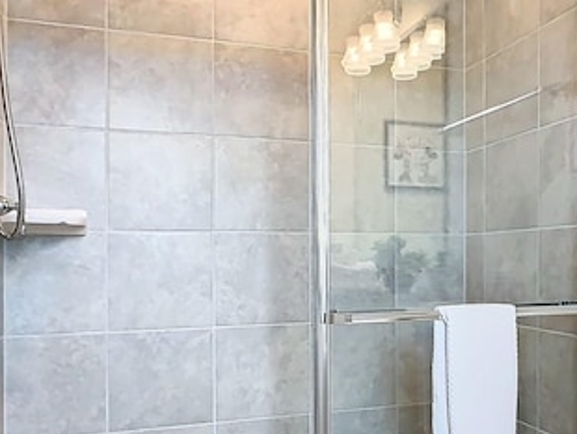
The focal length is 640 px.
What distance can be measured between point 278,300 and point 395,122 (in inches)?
33.6

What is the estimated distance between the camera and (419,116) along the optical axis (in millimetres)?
1639

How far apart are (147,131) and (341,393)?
110 centimetres

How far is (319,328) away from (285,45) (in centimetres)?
117

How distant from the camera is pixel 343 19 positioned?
5.13 feet

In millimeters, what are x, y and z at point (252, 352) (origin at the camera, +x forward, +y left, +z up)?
(2178, 117, -461)

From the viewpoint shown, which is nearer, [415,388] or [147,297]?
[415,388]

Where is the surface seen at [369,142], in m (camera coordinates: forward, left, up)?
(1.58, -0.20, 0.18)

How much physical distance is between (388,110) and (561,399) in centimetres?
91

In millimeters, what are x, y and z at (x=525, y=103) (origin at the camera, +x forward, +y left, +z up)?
(1744, -658, 316)

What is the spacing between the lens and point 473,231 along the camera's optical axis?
167 centimetres

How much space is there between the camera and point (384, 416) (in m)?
1.62

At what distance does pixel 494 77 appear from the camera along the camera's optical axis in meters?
1.72

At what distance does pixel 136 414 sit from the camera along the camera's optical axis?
2.09 m

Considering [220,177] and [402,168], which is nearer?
[402,168]

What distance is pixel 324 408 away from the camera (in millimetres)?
1454

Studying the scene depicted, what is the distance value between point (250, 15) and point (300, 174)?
537 millimetres

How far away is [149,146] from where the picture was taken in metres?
2.17

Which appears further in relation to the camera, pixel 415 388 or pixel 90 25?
pixel 90 25

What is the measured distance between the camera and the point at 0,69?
1699 mm

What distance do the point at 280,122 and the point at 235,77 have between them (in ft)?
0.65
